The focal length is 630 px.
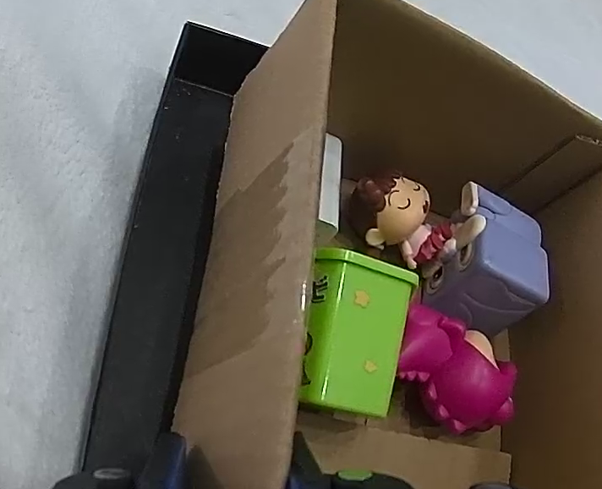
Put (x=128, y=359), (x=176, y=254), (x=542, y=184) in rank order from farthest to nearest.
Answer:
(x=542, y=184), (x=176, y=254), (x=128, y=359)

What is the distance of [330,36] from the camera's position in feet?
0.599

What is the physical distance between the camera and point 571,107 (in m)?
0.246

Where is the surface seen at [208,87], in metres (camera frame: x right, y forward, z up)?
(-0.044, 0.297, 0.076)

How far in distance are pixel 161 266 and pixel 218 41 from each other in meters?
0.111

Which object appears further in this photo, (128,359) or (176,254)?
(176,254)

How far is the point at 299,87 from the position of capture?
18.4 cm

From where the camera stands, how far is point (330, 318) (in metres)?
0.201

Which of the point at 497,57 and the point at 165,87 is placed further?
the point at 165,87

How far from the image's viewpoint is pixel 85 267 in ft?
0.763

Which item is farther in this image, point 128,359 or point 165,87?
point 165,87

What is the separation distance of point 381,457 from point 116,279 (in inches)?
4.84

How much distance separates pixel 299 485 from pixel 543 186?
0.715 ft

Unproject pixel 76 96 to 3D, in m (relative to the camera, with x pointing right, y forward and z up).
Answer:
(-0.099, 0.265, 0.068)

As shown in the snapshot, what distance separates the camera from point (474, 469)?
0.811ft

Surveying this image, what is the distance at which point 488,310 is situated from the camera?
0.863 feet

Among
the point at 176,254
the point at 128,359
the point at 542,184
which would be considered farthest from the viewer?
the point at 542,184

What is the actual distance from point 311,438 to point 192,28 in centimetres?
18.6

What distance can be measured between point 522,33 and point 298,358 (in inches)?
16.58

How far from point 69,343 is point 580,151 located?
22.9 centimetres

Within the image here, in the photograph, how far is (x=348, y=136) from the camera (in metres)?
0.273

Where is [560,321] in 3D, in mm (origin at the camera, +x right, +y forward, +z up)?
(117, 264, -32)

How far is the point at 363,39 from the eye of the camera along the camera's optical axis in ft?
0.752
